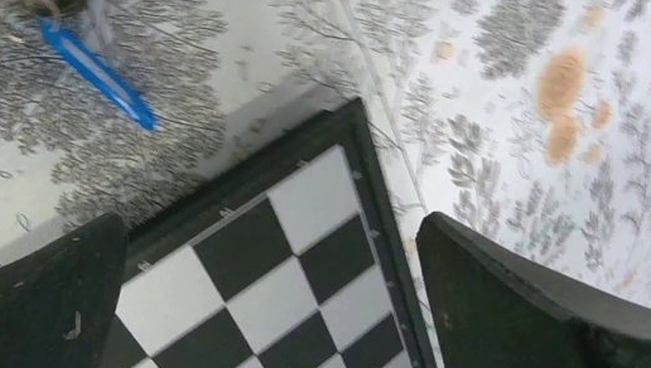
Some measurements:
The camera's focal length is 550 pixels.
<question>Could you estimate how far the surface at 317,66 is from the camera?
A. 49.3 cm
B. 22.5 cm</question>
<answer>B.</answer>
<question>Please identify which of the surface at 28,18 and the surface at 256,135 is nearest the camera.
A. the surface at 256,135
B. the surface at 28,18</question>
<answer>B.</answer>
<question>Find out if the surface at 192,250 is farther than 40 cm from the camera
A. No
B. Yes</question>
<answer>A.</answer>
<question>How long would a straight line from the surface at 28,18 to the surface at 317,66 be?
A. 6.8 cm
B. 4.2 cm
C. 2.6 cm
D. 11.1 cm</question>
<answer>D.</answer>
